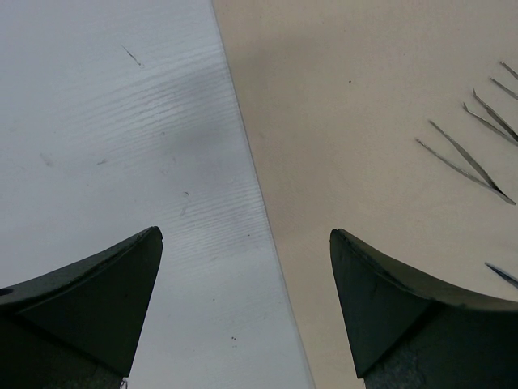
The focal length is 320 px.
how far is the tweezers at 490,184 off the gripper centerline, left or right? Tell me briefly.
9.5 in right.
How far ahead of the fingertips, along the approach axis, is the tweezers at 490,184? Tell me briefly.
5.4 in along the approach axis.
